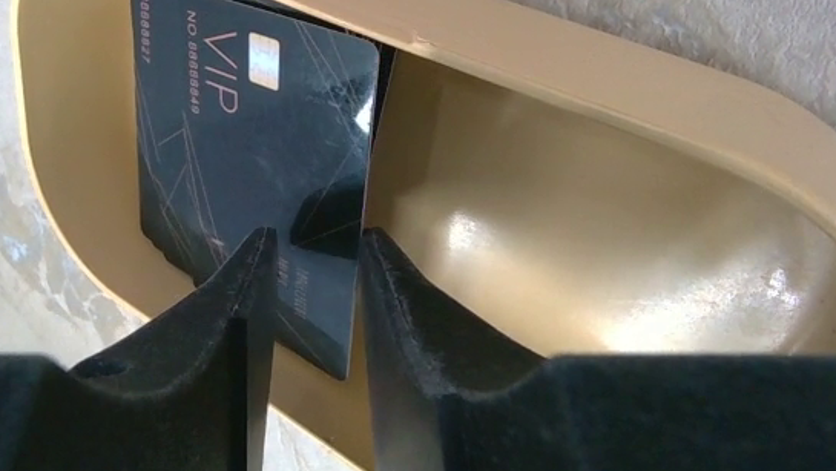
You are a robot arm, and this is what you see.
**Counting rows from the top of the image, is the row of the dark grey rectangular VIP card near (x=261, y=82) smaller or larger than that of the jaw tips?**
Smaller.

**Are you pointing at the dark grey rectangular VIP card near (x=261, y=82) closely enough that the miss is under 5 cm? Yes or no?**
Yes.

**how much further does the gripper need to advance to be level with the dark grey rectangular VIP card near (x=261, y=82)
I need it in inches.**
0.8 in.

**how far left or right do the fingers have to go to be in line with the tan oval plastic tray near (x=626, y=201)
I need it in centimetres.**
Right: 6.2 cm.

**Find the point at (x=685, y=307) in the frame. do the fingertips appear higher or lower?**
Higher.

